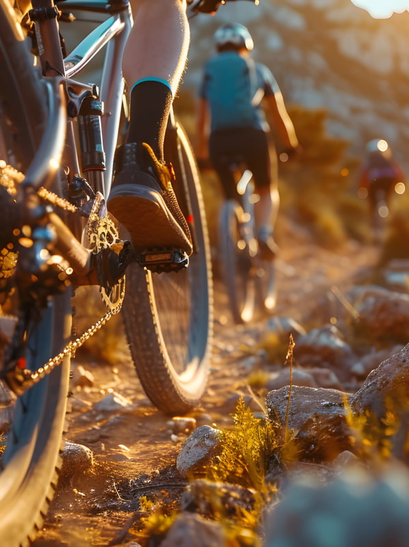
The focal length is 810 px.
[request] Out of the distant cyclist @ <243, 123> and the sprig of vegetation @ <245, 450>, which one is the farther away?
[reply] distant cyclist
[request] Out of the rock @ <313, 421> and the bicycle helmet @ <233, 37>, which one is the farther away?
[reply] bicycle helmet
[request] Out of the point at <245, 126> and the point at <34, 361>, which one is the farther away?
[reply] point at <245, 126>
